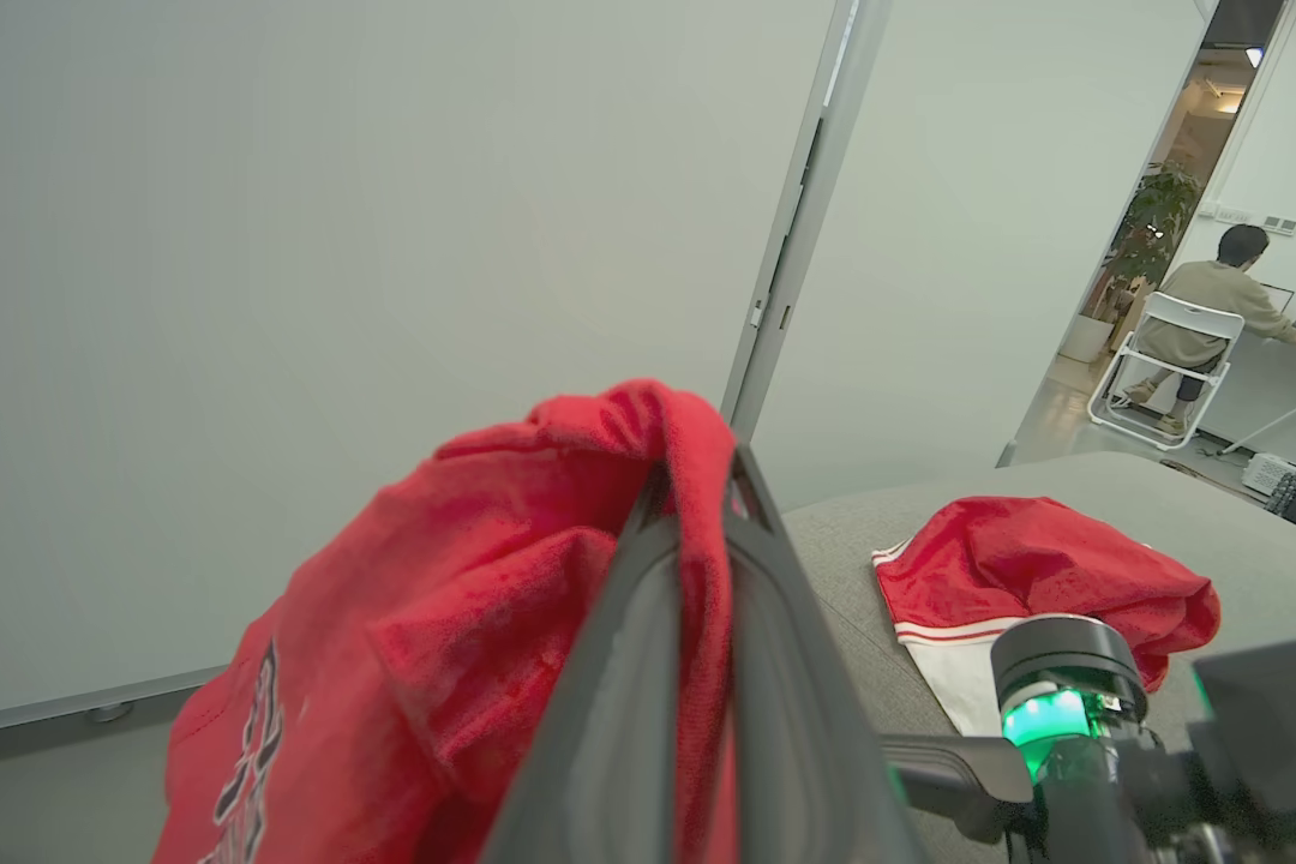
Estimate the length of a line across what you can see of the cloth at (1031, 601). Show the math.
Actual span ≈ 20.8 cm
Edges: (898, 638), (1177, 562)
Apparent span = √((1177 - 898)² + (638 - 562)²) = 289 px
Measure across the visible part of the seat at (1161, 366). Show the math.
Actual span ≈ 52.1 cm
Edges: (1121, 345), (1213, 394)
Apparent span = √((1213 - 1121)² + (394 - 345)²) = 104 px
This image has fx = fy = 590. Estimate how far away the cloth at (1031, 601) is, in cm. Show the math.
Depth = focal length × actual span / apparent span = 590 × 20.8 / 289 = 42.5 cm
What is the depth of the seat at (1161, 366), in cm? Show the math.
Depth = focal length × actual span / apparent span = 590 × 52.1 / 104 = 295.6 cm
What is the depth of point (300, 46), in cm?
40.0
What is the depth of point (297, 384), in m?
0.498
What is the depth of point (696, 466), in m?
0.083
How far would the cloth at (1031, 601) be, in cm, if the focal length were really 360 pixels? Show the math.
Depth = focal length × actual span / apparent span = 360 × 20.8 / 289 = 25.9 cm
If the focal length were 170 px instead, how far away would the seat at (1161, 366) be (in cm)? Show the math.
Depth = focal length × actual span / apparent span = 170 × 52.1 / 104 = 85.2 cm
